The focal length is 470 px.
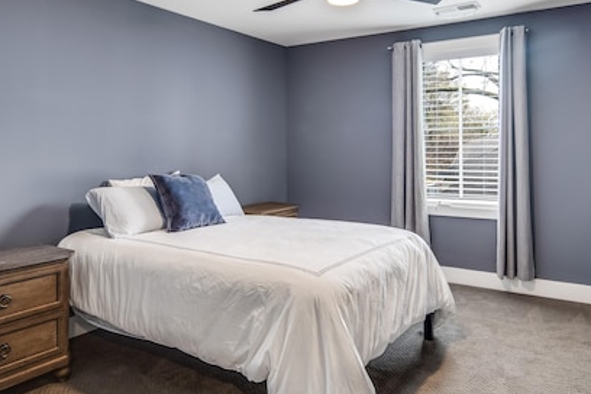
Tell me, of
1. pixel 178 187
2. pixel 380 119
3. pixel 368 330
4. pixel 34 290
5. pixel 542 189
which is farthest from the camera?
pixel 380 119

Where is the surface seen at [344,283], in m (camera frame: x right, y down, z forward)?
(0.22, 0.37, 2.07)

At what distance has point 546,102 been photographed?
3.91 metres

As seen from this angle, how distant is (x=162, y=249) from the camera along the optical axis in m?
2.62

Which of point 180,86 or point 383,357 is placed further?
point 180,86

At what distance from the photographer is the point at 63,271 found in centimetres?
269

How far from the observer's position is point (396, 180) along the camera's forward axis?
15.0 feet

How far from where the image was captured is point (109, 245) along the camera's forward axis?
2.80 metres

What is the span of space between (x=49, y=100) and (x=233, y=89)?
73.3 inches

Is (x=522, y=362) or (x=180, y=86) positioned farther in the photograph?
(x=180, y=86)

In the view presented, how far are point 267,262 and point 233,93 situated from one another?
2.83 metres

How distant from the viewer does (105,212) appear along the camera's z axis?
3.07 metres

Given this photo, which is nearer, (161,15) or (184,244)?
(184,244)

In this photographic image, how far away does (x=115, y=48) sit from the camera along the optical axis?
140 inches

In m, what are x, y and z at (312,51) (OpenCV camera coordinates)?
(0.19, -1.64, 5.18)

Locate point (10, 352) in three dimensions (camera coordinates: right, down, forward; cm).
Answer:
(-144, 79, 250)

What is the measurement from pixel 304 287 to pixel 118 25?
270cm

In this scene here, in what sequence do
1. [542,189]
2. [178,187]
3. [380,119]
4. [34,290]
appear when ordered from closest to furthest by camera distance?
[34,290], [178,187], [542,189], [380,119]

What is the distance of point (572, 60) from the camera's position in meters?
3.76

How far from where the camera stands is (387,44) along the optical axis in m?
4.68

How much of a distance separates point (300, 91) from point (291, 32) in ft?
2.54

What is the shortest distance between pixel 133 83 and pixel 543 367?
345cm

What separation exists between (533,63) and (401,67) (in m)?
1.17
